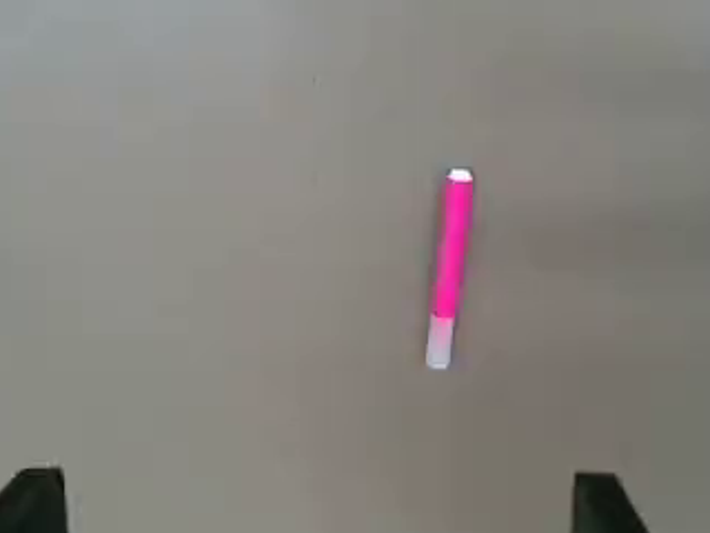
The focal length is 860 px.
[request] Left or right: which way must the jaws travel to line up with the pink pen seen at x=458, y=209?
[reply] right
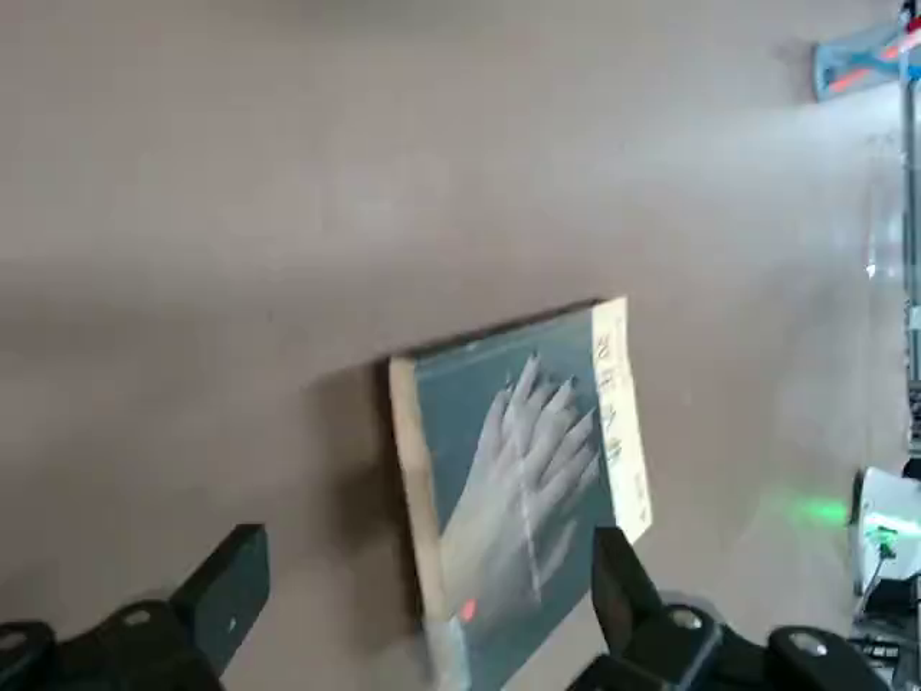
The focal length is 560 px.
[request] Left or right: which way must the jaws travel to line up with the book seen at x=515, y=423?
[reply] right
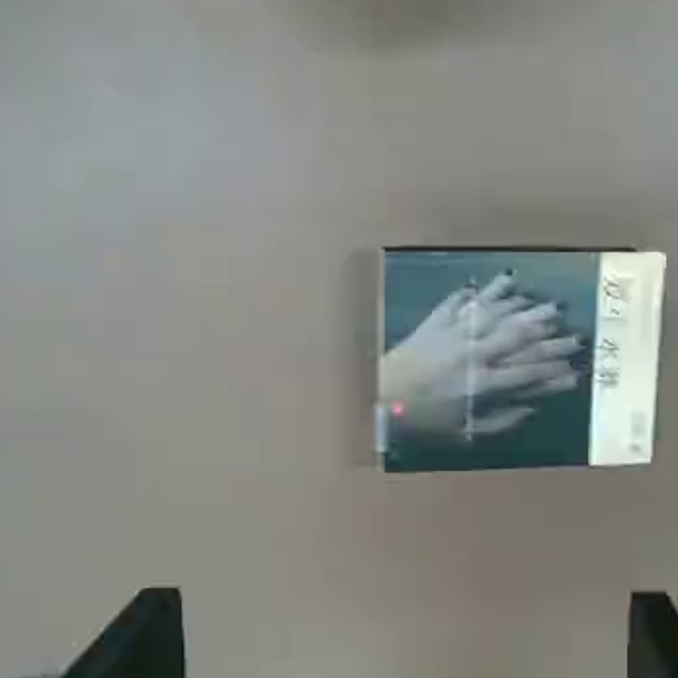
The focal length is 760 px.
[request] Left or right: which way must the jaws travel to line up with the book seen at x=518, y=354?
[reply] right
